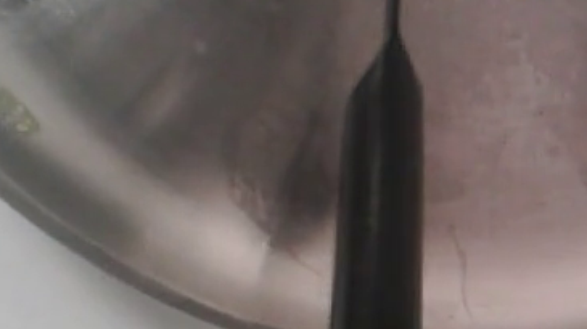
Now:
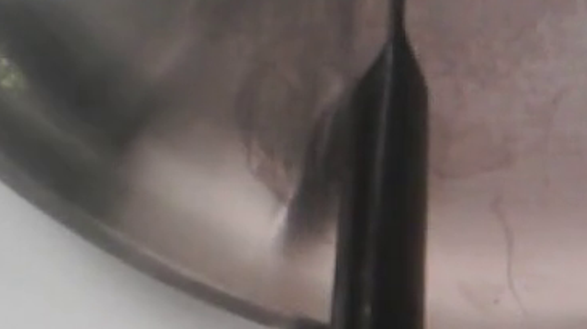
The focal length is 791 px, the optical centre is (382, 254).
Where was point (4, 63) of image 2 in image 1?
[20, 109]
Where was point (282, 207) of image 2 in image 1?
[262, 234]
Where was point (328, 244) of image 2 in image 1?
[298, 267]
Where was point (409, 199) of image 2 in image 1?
moved
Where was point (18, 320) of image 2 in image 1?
out of view
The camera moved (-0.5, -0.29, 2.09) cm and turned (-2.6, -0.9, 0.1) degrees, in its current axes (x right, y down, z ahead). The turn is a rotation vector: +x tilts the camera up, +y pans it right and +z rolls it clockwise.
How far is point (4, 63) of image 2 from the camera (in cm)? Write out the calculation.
Same point in image 1: (20, 109)
Lens distortion: small
With the camera's turn undone = (20, 109) rotated by (2.6, 0.9, -0.1) degrees = (31, 73)
Shift in x = 31 − 4 = 27 px
Pixels from centre = 31 − 382 = -351 px
Depth = (focal length × move right − pixels from centre × move ahead) ÷ shift = (791 × (-0.5) − (-351) × 2.09) ÷ 27 = (-395.5 − (-733.59)) ÷ 27 = 338.09 ÷ 27 = 12.5 cm
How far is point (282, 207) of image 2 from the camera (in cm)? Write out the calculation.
Same point in image 1: (262, 234)
Lens distortion: small
With the camera's turn undone = (262, 234) rotated by (2.6, 0.9, -0.1) degrees = (274, 198)
Shift in y = 198 − 207 = -9 px, too small to triangulate
Depth ≈ 13.5 cm
